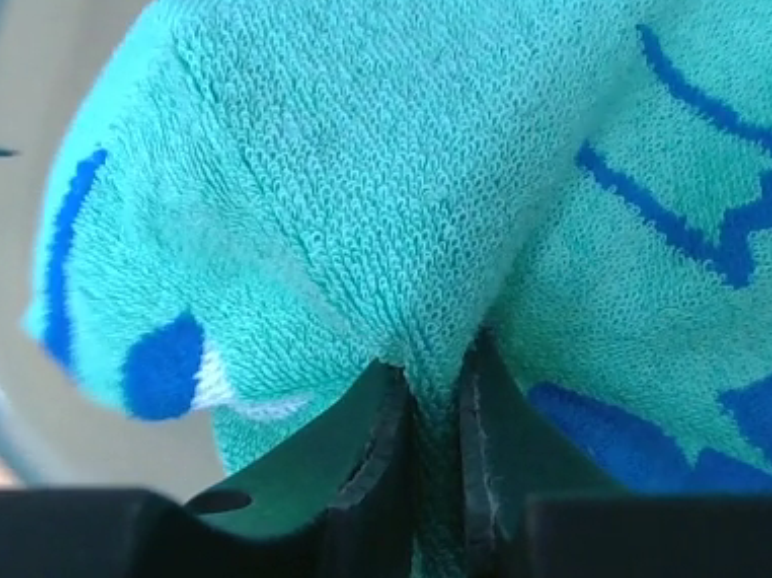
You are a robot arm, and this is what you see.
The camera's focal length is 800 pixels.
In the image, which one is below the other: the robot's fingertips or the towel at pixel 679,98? the robot's fingertips
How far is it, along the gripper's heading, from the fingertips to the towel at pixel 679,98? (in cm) roughly 4.6 cm
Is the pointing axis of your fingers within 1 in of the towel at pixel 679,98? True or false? false
